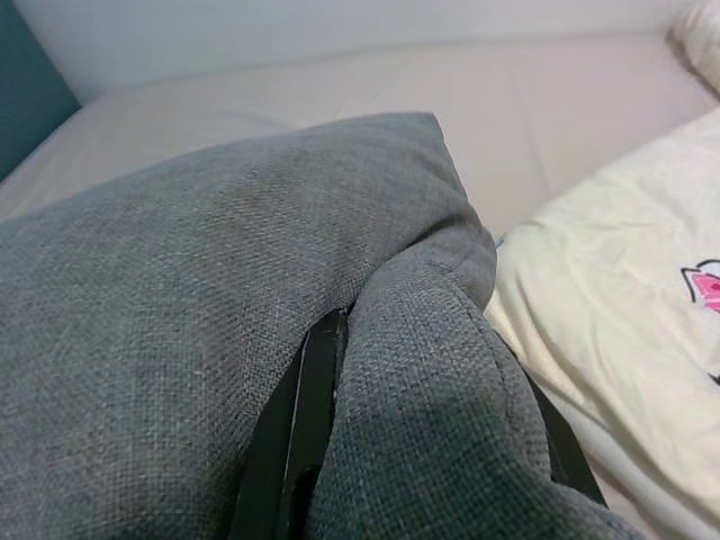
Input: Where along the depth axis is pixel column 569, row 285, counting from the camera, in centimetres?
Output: Close to 35.6 cm.
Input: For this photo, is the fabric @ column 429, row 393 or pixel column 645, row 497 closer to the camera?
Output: It's the fabric @ column 429, row 393.
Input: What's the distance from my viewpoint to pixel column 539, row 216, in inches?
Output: The depth is 16.9 in.
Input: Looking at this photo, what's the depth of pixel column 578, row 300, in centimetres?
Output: The depth is 34.5 cm.
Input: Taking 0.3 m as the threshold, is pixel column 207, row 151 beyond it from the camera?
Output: no
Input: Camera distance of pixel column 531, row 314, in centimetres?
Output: Close to 34.7 cm.
